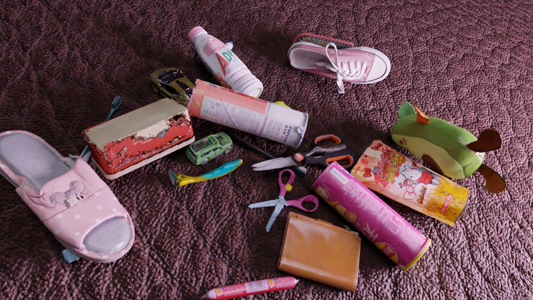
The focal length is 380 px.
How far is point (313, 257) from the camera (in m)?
0.62
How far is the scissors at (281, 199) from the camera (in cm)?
68.5
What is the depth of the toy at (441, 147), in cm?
74.7
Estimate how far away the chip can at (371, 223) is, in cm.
67.5
